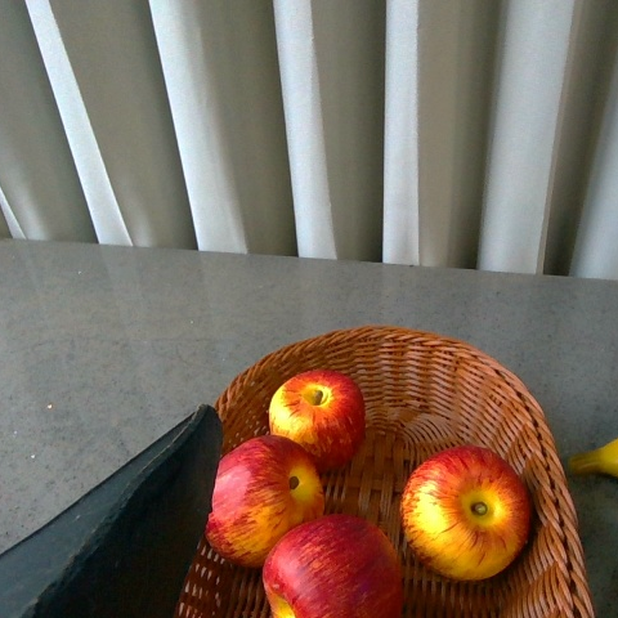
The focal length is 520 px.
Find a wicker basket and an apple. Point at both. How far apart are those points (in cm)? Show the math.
Wicker basket: at (437, 393), depth ≈ 42.9 cm
Apple: at (465, 502), depth ≈ 28.5 cm
Difference in the image plane ≈ 3.9 cm
Depth difference = 42.9 - 28.5 = 14.4 cm
Straight-line distance = √(difference in the image plane² + depth difference²) = √(3.9² + 14.4²) = 14.9 cm
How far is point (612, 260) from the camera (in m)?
0.66
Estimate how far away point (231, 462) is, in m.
0.29
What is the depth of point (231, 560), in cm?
28.5
